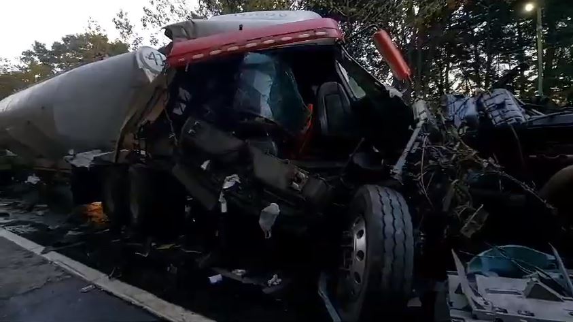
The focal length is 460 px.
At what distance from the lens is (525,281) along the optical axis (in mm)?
2844

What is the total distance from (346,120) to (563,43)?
11.8m

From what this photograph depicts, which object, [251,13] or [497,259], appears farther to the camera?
[251,13]

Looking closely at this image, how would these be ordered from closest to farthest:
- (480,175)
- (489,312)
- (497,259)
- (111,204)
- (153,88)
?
(489,312) < (497,259) < (480,175) < (153,88) < (111,204)

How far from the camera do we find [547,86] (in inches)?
512

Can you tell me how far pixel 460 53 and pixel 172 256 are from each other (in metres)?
13.1

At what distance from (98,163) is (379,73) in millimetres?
3969

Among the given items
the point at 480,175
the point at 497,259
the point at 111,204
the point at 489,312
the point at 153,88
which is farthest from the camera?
the point at 111,204

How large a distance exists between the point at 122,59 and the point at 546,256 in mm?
5417

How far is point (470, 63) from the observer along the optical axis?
15031 mm

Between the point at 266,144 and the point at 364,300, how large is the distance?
4.86 ft

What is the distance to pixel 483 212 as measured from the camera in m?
3.33

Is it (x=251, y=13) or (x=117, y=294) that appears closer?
(x=117, y=294)

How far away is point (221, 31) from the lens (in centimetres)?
448

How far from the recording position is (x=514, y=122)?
450 cm

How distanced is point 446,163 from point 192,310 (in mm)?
2200

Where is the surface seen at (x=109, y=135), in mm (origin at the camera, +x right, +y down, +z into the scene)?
(-2547, -362, 6594)

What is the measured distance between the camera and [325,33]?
3479mm

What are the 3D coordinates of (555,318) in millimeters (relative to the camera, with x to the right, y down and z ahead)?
(1454, 848, 2471)

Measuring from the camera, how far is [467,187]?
341cm

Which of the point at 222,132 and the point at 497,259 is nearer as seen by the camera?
the point at 497,259

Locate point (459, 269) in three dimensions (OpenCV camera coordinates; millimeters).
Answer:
(1128, 708, 2977)

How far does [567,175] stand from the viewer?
13.2 feet
